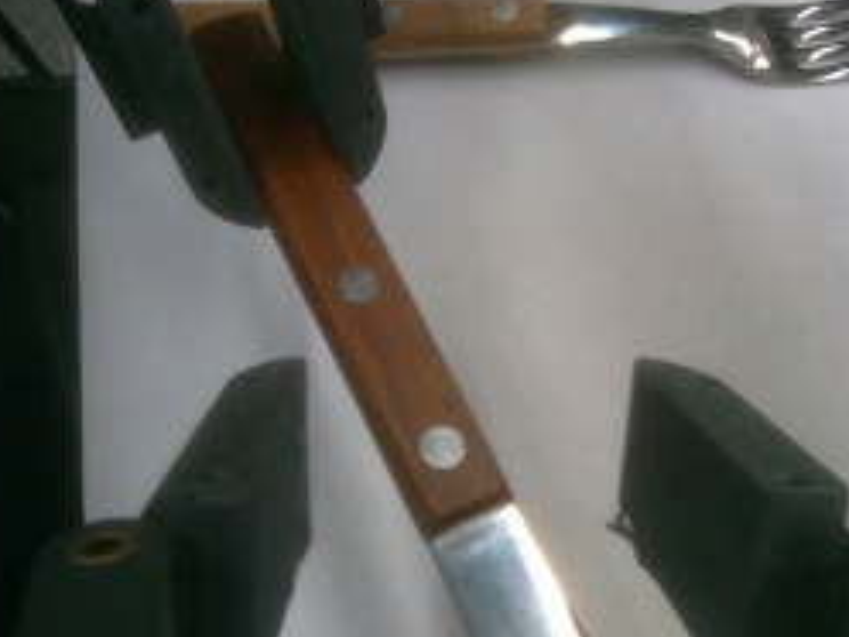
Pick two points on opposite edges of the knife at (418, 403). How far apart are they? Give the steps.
Actual size: about 1.2 cm
Edges: (372, 427), (454, 385)
Size in the image = sqrt((454 - 372)^2 + (427 - 385)^2) = 92 px
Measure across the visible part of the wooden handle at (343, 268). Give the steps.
Actual size: about 1.4 cm
Edges: (303, 289), (385, 247)
Size in the image = sqrt((385 - 303)^2 + (289 - 247)^2) = 92 px
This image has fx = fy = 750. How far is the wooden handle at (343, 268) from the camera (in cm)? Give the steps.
Depth = focal length * actual size / size in the image = 750 * 1.4 / 92 = 11.4 cm
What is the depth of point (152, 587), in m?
0.062
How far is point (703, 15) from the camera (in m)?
0.180
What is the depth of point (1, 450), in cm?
18.6
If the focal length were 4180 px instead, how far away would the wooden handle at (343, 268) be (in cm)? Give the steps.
Depth = focal length * actual size / size in the image = 4180 * 1.4 / 92 = 63.6 cm
